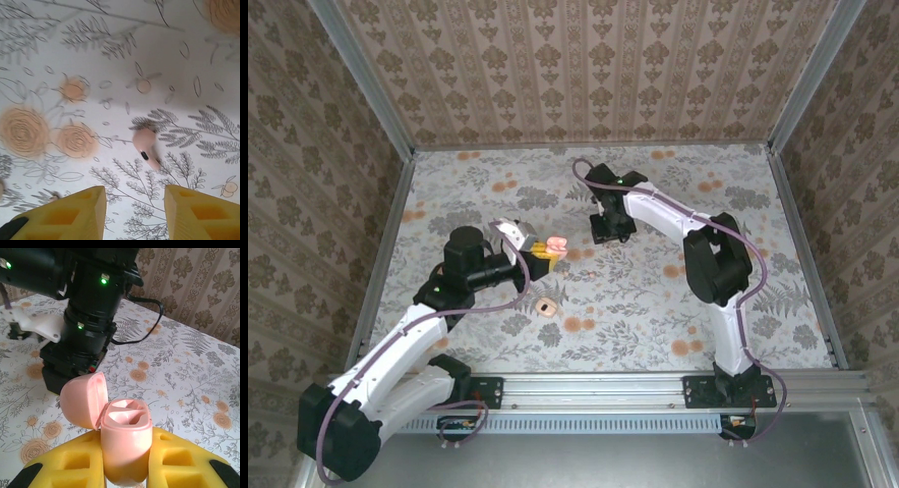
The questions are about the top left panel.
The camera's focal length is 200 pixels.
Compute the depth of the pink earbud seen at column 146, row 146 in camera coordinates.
Approximately 0.138 m.
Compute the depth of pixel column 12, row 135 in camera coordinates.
Approximately 0.155 m.
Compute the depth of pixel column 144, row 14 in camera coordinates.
Approximately 0.117 m.
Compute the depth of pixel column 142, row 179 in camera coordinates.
Approximately 0.149 m.
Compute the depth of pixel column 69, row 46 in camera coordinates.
Approximately 0.130 m.
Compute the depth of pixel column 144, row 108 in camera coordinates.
Approximately 0.134 m.
